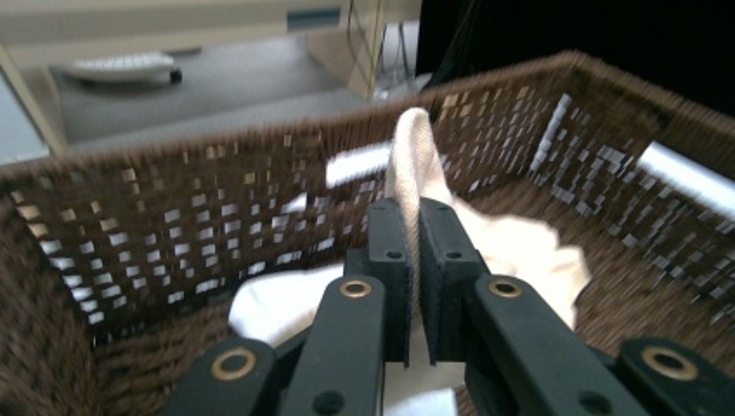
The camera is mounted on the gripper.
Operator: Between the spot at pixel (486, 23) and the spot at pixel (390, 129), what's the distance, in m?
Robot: Around 1.338 metres.
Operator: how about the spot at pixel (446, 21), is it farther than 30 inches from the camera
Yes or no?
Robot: Yes
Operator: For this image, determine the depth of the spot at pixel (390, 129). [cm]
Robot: Approximately 23.9 centimetres.
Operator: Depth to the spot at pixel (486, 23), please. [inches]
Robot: 53.2 inches from the camera.
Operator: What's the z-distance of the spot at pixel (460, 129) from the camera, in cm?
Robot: That's 27.6 centimetres.
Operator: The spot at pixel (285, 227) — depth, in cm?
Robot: 23.6 centimetres or so.
